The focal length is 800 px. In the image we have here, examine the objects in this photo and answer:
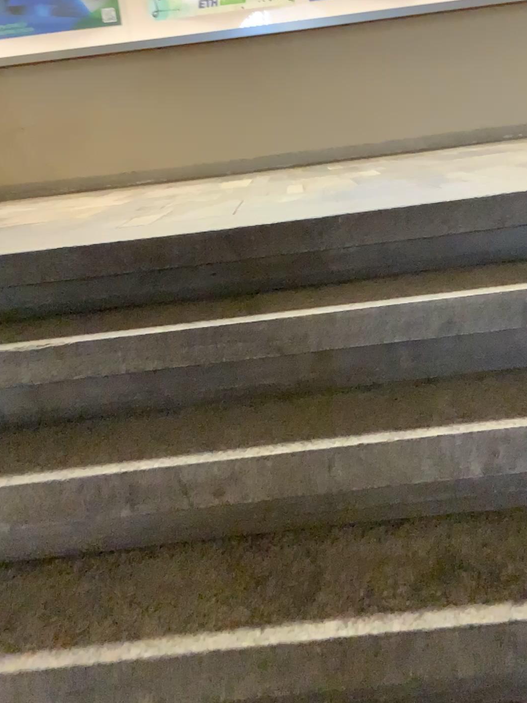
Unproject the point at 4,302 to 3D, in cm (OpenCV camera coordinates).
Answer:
(-60, -12, 188)

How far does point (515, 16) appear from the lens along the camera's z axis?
457 cm

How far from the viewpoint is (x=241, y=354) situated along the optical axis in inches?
63.0

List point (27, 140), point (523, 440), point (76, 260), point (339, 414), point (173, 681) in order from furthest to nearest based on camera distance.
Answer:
point (27, 140) > point (76, 260) > point (339, 414) > point (523, 440) > point (173, 681)

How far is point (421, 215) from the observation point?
1.85 metres

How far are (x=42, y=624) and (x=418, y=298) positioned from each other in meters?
0.89

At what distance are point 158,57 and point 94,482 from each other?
3878 mm

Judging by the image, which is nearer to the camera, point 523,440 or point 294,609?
point 294,609

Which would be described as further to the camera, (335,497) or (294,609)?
(335,497)

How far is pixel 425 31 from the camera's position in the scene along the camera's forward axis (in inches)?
181

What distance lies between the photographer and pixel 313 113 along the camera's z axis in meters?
4.76

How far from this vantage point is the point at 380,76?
467cm

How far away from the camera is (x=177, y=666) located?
1137 mm

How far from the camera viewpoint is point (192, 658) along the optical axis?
1.14 m

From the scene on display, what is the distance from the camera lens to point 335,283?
181cm

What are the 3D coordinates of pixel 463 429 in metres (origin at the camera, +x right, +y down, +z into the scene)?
(0.34, 0.13, 1.33)

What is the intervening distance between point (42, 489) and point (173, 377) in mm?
358

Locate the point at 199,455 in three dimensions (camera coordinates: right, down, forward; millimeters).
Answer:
(-108, 178, 1373)

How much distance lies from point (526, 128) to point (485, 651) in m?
4.16

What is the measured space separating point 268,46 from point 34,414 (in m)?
3.61

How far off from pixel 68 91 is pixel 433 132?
218 centimetres

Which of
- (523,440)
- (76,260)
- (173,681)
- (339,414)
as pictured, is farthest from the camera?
(76,260)

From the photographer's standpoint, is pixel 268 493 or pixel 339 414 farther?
pixel 339 414
